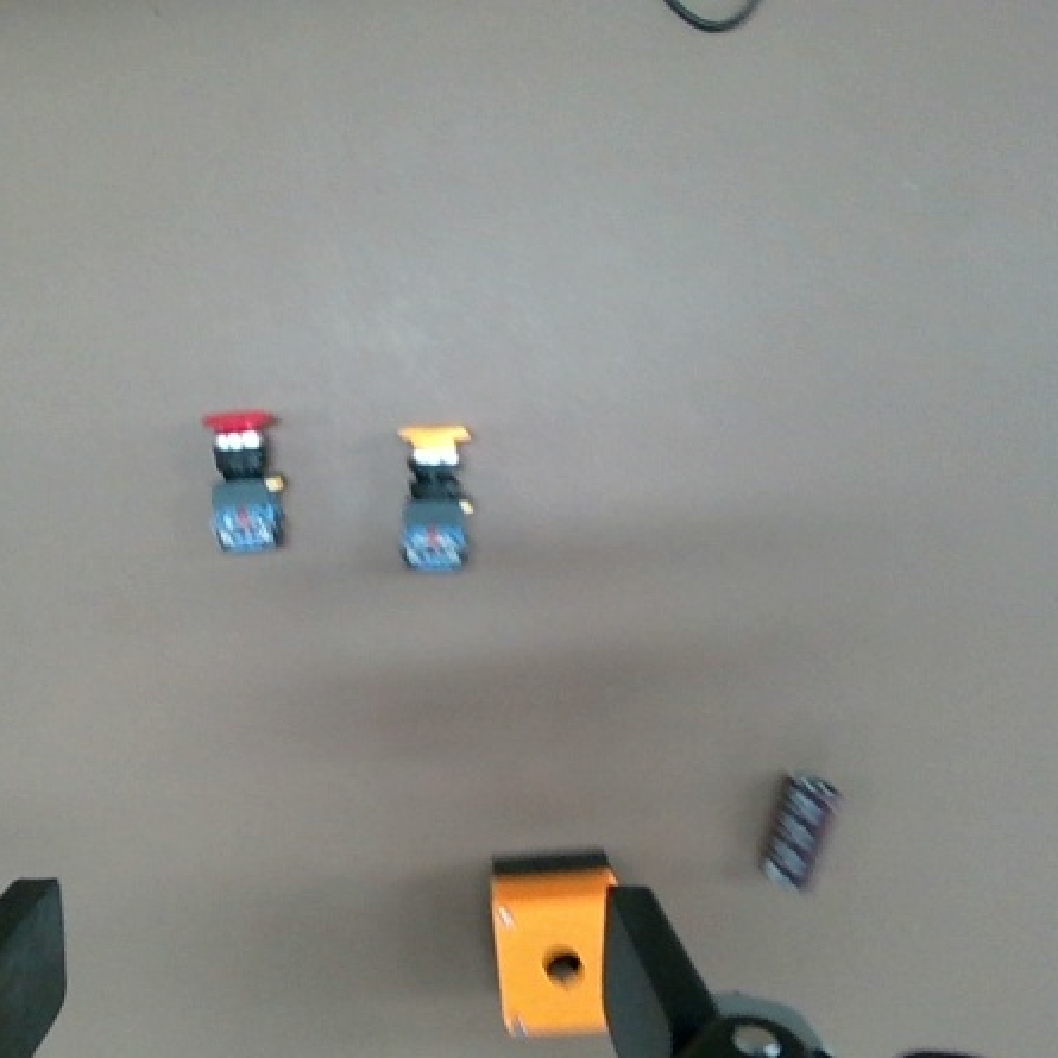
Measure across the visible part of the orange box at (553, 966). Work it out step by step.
True size: about 9.9 cm
Edges: (553, 854), (553, 1033)
Apparent size = 1033 - 854 = 179 px
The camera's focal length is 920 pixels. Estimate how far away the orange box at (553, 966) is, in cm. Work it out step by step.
Depth = focal length * true size / apparent size = 920 * 9.9 / 179 = 50.9 cm
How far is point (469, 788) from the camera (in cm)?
56.7
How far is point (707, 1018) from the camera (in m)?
0.11
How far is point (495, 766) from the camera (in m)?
0.56
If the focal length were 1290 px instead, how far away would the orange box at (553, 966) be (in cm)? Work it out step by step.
Depth = focal length * true size / apparent size = 1290 * 9.9 / 179 = 71.3 cm
